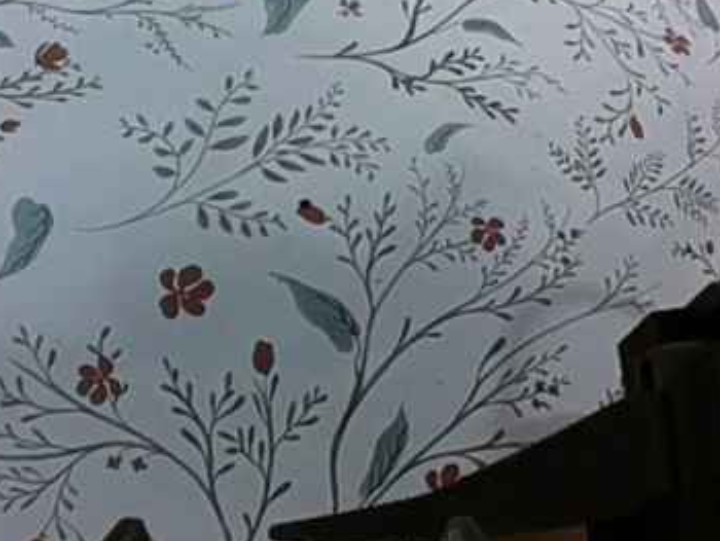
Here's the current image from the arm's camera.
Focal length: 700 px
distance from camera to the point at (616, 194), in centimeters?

26.8 centimeters, roughly.

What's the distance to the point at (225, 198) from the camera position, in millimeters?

Approximately 212 millimeters.

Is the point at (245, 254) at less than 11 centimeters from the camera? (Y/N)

N

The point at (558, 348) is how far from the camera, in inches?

Approximately 9.1 inches.

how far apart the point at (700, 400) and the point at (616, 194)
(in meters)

Just about 0.168 meters.

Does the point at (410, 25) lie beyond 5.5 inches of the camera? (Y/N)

Y

